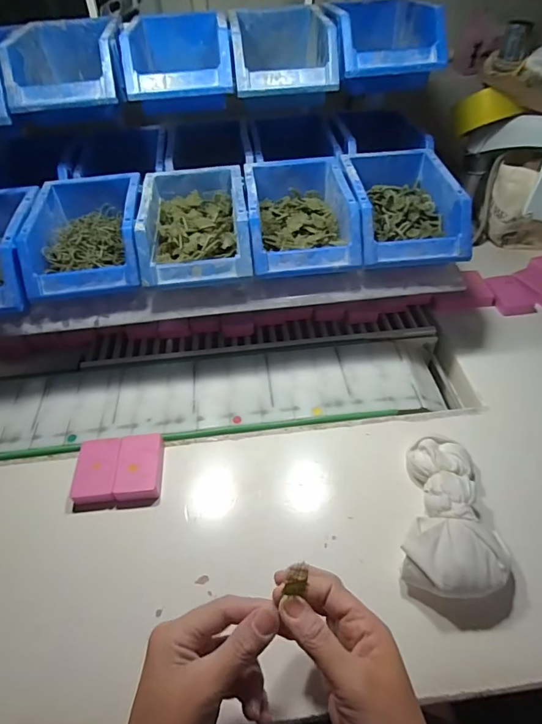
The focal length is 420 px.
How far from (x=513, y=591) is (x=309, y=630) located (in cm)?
22.1

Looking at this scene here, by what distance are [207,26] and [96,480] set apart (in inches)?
23.92

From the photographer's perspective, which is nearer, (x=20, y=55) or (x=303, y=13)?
(x=20, y=55)

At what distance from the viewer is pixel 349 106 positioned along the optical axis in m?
0.773

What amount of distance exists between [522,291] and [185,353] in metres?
0.497

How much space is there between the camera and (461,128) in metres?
0.643

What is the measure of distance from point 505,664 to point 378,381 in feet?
0.965

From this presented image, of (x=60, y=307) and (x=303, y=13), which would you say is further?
(x=303, y=13)

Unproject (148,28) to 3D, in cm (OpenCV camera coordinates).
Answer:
(-16.4, -44.6, 56.3)

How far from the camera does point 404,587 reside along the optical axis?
379 mm

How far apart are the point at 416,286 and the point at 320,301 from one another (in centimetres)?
11.6

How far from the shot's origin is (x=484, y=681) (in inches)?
13.15

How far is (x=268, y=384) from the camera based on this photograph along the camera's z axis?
20.85 inches

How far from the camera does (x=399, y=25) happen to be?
587 mm

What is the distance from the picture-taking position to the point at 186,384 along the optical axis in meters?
0.536

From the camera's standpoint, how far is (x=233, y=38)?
0.483m

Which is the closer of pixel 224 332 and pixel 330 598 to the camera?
pixel 330 598

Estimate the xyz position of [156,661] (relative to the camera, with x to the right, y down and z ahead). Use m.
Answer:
(-0.070, 0.183, 0.257)

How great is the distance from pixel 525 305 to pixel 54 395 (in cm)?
66.3

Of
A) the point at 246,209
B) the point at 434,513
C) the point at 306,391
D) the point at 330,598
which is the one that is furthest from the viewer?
the point at 306,391

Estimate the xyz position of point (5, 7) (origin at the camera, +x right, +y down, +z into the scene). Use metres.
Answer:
(-0.516, -0.689, 0.819)

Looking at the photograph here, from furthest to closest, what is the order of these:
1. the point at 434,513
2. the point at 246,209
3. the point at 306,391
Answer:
the point at 306,391 → the point at 246,209 → the point at 434,513

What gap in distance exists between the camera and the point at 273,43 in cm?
58.8
